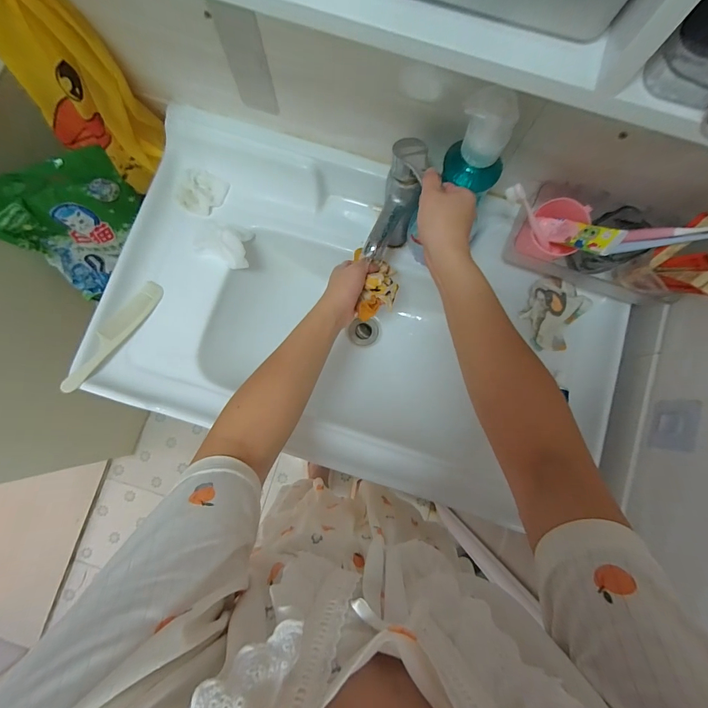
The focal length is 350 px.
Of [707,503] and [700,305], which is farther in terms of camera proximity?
[700,305]

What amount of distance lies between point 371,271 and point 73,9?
1.657 ft

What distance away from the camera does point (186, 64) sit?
50.8cm

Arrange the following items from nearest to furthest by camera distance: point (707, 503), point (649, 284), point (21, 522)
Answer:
point (707, 503) → point (649, 284) → point (21, 522)

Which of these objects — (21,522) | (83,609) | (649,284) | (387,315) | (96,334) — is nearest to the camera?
(83,609)

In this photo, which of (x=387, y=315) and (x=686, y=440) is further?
(x=387, y=315)

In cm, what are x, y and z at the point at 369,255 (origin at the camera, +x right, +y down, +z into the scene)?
(2.1, -13.6, 48.5)

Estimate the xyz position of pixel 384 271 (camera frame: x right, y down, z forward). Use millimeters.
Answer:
(47, -129, 554)

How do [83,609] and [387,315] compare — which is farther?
[387,315]

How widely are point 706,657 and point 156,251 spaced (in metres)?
0.739

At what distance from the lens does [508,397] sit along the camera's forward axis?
1.094 ft

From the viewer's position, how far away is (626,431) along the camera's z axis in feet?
1.742

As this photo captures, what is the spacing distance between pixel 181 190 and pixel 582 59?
58.0cm

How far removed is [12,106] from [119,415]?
0.958 metres

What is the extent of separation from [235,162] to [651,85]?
55.6 cm

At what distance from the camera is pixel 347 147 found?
0.556 m

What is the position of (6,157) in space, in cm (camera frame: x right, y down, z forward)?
(-62.2, -35.2, 63.1)

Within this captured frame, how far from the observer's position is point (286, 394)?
38.7 centimetres

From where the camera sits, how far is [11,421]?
0.911 metres

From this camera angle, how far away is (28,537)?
1.411 metres

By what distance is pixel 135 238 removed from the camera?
577 mm

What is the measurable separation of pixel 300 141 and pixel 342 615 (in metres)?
0.620

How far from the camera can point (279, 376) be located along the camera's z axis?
0.392 metres
